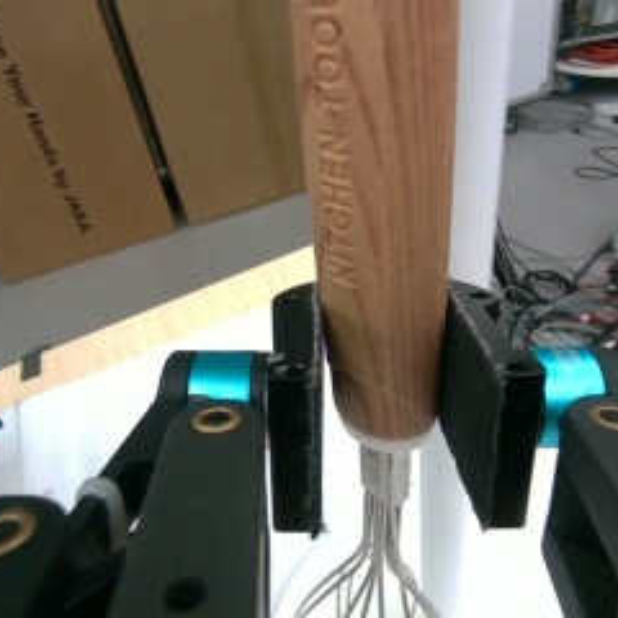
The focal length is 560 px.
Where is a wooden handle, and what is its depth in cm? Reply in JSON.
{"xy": [377, 45], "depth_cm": 7.1}
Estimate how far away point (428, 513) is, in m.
0.219
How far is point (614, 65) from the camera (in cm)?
230.6
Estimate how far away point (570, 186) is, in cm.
192.5
